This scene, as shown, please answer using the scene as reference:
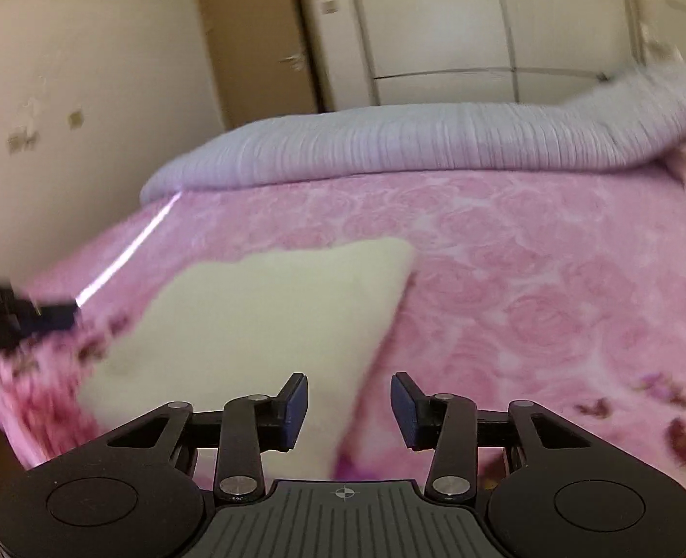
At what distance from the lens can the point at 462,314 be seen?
31.7 centimetres

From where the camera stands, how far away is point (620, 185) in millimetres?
538

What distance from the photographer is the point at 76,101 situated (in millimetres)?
1245

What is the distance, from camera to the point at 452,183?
659 millimetres

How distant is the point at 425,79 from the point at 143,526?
7.418 ft

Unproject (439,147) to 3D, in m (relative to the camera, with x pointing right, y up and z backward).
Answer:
(0.220, 0.301, -0.762)

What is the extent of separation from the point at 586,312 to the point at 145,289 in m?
0.562

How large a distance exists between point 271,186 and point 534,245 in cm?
65.4

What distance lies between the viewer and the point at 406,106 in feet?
3.064

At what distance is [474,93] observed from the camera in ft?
5.968

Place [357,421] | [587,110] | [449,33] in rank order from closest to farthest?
[357,421] < [587,110] < [449,33]

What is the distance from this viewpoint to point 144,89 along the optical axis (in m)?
1.579

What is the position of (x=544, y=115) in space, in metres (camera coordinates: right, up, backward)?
(0.481, 0.392, -0.694)

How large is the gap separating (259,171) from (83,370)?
74.9cm

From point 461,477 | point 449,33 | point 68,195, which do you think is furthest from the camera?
point 449,33

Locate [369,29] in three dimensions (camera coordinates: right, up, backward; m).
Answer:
(0.168, 1.498, -1.775)

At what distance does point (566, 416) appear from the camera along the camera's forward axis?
191 mm

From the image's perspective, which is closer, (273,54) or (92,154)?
(92,154)

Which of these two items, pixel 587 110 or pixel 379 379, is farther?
pixel 587 110

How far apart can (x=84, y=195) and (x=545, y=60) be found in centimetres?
261.3

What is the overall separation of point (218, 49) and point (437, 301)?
2416mm

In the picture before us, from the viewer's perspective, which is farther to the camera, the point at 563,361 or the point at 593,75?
the point at 593,75

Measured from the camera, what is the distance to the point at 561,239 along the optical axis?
0.409m
